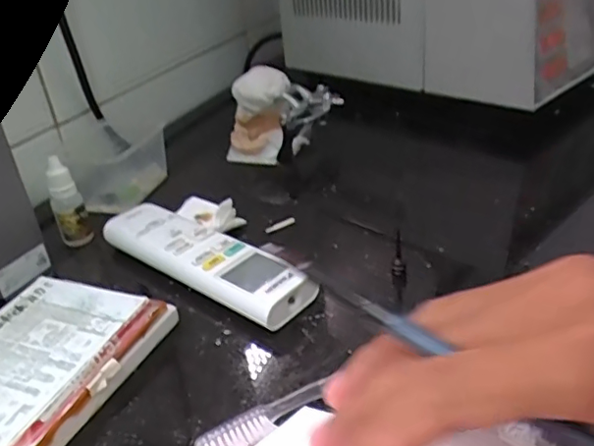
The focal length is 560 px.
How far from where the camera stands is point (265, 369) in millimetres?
299

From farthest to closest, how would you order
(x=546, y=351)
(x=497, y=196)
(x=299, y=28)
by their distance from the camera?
(x=299, y=28) → (x=497, y=196) → (x=546, y=351)

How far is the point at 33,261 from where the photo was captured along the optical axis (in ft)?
1.359

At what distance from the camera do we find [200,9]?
907mm

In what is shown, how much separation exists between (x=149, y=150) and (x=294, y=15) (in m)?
0.300

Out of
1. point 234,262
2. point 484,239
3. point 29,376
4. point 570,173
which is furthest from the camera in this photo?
point 484,239

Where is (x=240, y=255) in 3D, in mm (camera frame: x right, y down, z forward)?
(-37, 21, 363)

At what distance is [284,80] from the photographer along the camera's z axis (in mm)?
560

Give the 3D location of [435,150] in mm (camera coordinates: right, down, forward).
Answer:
(159, -83, 646)

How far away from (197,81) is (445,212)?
1.785ft

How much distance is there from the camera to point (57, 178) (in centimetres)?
45.1

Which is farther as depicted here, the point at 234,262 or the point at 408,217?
the point at 408,217

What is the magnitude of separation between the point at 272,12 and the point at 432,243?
0.427 metres

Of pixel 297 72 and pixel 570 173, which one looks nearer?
pixel 570 173

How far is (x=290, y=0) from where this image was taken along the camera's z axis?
0.739 m

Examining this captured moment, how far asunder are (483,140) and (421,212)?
12.4cm

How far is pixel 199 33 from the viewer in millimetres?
941

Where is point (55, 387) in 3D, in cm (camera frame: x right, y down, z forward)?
(-11.8, 8.0, 27.5)

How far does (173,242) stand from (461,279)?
0.475 meters

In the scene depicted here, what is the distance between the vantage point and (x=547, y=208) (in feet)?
1.971

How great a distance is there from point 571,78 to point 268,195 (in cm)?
36.5

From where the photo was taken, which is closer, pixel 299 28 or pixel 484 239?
pixel 484 239

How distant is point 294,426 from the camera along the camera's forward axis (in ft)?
0.785
